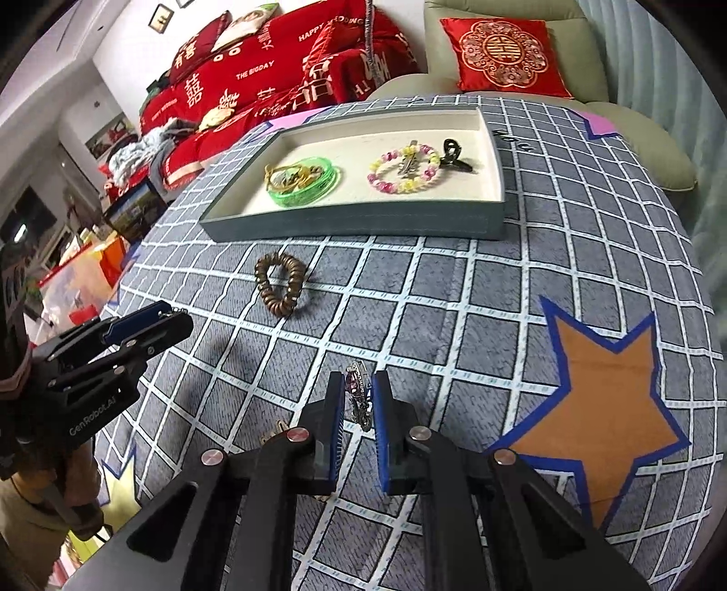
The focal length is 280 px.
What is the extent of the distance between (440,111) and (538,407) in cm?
33.4

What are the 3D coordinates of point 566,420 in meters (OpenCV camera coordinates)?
(0.114, 0.059, 0.111)

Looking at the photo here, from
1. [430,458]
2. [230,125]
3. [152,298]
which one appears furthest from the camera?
[230,125]

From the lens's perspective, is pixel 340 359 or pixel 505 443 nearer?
pixel 505 443

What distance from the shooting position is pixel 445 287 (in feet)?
0.57

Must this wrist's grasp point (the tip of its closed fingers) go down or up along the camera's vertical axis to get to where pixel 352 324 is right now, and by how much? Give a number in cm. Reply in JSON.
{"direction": "up", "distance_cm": 2.8}

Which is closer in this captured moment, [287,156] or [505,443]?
[505,443]

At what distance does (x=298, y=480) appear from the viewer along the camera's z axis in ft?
0.20

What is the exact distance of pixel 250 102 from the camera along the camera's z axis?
130.3 centimetres

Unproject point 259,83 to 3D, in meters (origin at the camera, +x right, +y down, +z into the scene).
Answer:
(-0.585, -1.381, 1.205)

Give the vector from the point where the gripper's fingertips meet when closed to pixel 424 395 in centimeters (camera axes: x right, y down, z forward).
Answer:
(3.6, 0.9, 1.4)

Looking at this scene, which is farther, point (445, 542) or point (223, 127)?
point (223, 127)

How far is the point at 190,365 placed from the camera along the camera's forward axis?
202mm

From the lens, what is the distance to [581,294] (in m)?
0.14

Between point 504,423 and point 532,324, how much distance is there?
2.46 inches

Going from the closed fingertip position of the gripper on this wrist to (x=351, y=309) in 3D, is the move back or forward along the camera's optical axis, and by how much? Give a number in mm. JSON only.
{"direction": "forward", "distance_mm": 58}

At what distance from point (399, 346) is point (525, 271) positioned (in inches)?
3.99

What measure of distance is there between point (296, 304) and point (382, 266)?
6.7 centimetres

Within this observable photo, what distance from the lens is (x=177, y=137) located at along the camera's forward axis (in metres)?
1.34

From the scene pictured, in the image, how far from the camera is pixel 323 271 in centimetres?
21.2

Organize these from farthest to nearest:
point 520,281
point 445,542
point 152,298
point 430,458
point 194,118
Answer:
point 194,118, point 152,298, point 520,281, point 430,458, point 445,542

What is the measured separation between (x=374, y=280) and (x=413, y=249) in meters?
0.04

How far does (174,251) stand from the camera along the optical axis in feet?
1.04

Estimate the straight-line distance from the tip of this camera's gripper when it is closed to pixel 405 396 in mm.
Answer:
33

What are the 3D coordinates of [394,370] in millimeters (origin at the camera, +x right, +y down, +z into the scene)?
(22, 34, 156)

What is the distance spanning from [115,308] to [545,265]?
515 millimetres

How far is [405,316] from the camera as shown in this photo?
0.17 m
